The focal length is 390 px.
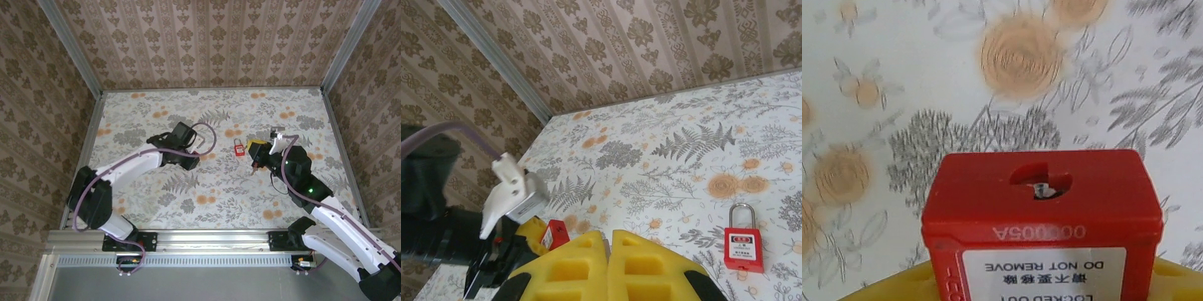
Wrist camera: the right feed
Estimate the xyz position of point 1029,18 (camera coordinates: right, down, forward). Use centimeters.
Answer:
(1.3, -6.5, 18.8)

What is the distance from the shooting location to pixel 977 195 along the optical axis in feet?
0.216

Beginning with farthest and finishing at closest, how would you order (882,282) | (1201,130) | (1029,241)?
(1201,130)
(882,282)
(1029,241)

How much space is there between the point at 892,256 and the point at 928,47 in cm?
10.5

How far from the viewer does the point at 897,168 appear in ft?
0.646

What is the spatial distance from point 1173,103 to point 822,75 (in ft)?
0.572

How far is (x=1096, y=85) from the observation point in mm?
186

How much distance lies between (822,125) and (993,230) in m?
0.166

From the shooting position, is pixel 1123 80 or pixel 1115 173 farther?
pixel 1123 80

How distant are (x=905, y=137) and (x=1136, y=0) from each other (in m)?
0.132

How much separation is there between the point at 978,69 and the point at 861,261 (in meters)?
0.112

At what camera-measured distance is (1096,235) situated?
60 millimetres

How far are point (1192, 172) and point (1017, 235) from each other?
151mm

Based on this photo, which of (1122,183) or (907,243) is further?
(907,243)

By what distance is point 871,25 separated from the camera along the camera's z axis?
0.196 m

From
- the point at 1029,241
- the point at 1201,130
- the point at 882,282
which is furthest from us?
the point at 1201,130

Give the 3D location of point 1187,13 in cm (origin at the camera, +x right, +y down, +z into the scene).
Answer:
(9.1, -6.8, 18.0)

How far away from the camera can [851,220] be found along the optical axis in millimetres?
200

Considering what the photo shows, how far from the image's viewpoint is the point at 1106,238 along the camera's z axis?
60 millimetres

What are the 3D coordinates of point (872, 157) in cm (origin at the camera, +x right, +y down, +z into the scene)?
(-6.4, 0.3, 19.8)

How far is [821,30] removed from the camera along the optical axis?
0.651ft

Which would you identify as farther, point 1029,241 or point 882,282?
point 882,282

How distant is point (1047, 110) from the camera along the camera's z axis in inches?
7.43
